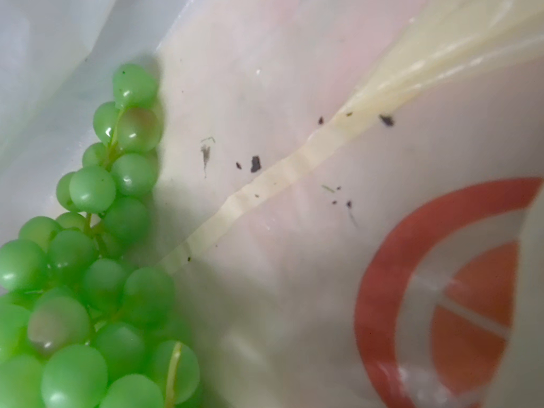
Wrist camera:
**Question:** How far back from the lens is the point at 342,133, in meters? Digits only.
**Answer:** 0.111

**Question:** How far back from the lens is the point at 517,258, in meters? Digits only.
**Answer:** 0.091

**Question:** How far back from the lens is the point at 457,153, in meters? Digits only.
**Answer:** 0.098

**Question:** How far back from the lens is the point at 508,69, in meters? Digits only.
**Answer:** 0.094

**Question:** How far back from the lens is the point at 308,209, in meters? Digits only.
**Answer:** 0.115

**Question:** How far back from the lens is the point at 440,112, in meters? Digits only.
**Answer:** 0.100

